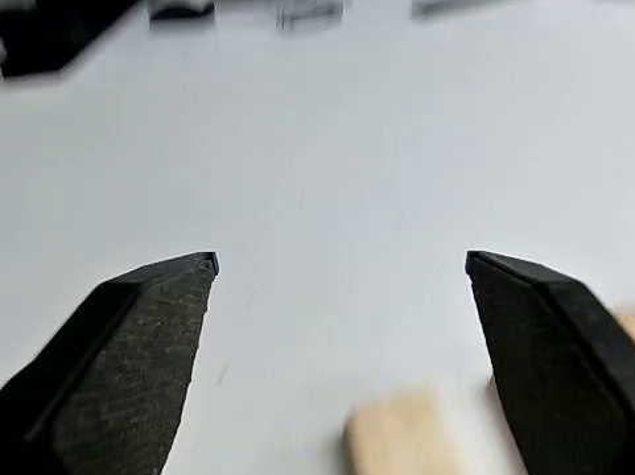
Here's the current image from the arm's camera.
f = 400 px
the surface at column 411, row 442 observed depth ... 14.8 centimetres
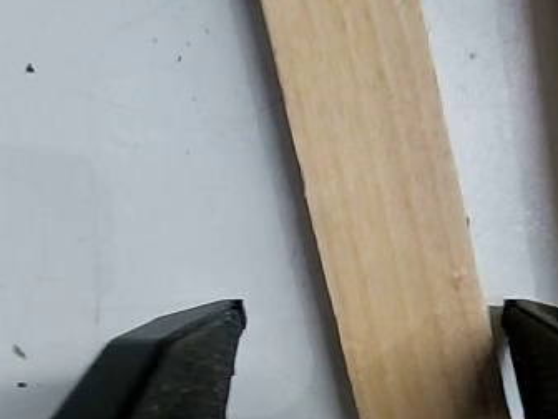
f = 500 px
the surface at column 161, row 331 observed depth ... 7.8 centimetres
